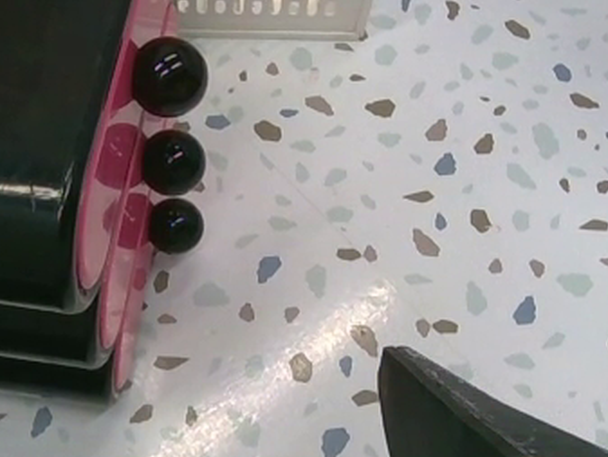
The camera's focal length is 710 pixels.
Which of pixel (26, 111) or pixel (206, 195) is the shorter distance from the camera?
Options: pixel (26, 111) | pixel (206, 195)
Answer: pixel (26, 111)
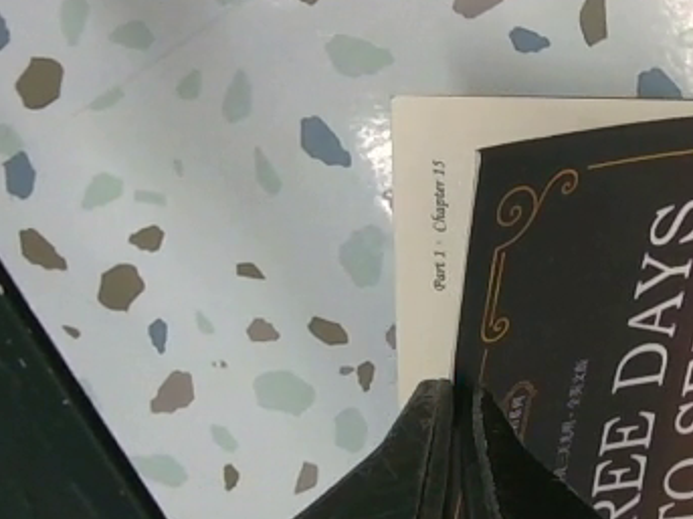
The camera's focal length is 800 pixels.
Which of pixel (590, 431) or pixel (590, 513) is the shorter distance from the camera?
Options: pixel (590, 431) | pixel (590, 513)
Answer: pixel (590, 513)
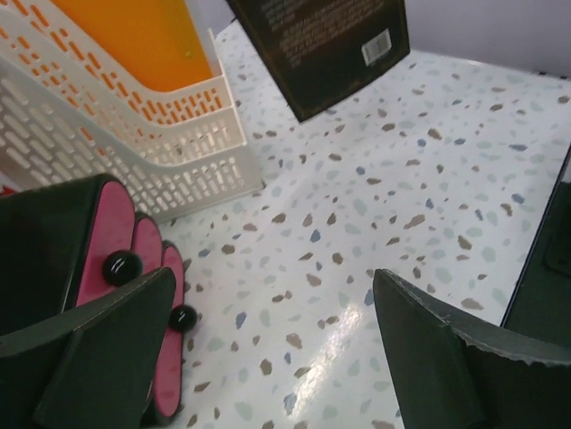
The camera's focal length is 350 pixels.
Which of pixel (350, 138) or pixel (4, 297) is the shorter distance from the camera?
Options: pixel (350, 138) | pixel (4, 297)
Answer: pixel (4, 297)
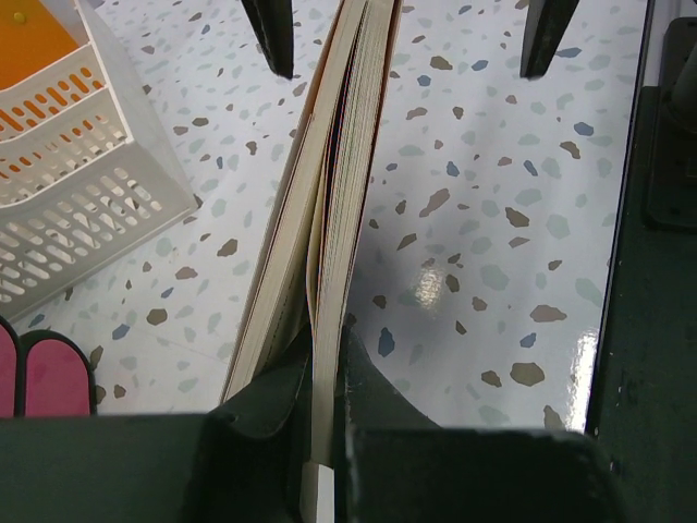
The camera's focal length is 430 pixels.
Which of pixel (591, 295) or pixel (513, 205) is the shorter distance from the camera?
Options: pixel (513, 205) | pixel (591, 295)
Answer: pixel (591, 295)
